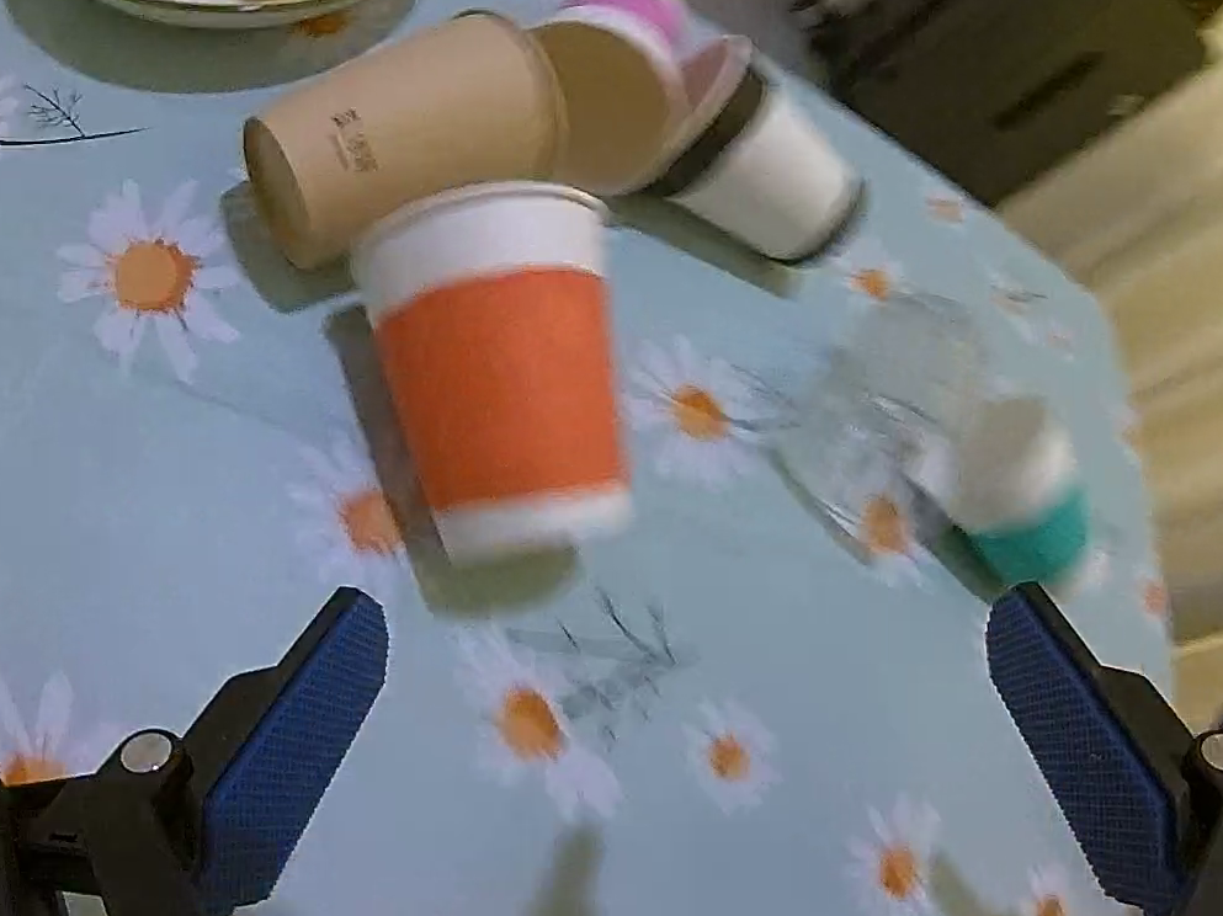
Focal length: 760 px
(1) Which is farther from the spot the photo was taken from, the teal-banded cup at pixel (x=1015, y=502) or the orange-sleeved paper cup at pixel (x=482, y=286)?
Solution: the teal-banded cup
